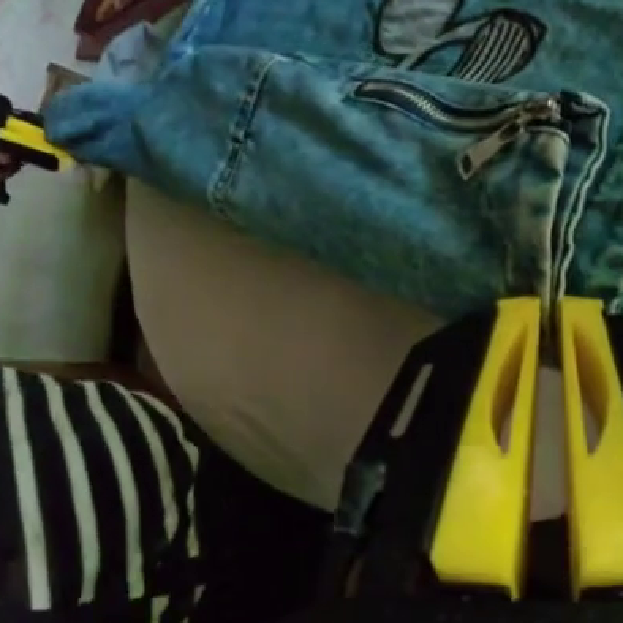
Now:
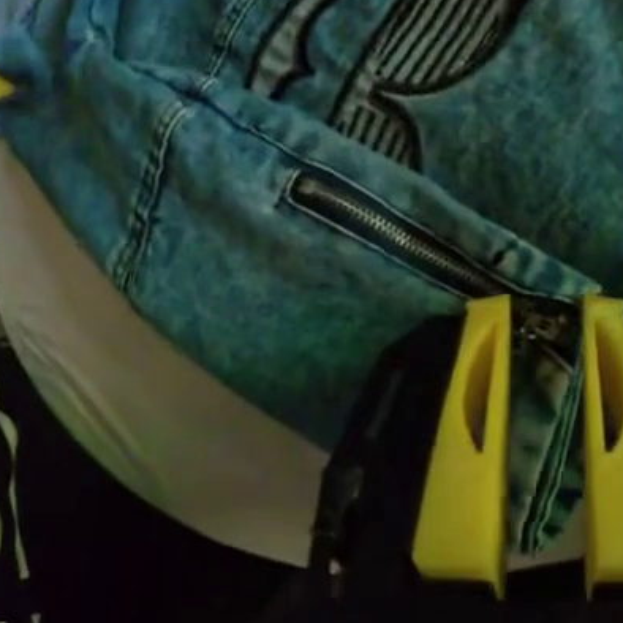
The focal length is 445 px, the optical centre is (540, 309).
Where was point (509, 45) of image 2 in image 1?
[533, 61]
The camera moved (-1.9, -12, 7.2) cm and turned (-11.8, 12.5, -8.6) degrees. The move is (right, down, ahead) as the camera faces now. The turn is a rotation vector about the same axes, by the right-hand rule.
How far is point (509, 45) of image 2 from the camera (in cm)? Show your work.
Match in image 1: (533, 61)
Lens distortion: too large to triangulate
Estimated depth ≈ 17.4 cm
